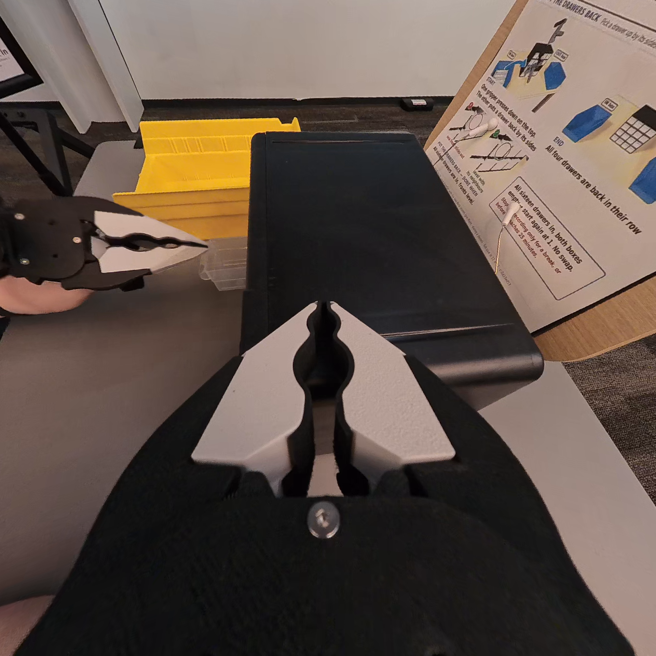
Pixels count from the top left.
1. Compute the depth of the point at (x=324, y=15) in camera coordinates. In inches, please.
80 in.
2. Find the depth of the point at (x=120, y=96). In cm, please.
196 cm.
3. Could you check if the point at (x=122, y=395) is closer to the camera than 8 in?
No.
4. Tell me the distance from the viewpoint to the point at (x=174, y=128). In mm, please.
501 mm.
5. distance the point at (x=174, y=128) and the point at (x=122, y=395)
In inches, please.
19 in.
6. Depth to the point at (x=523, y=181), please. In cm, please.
26 cm.
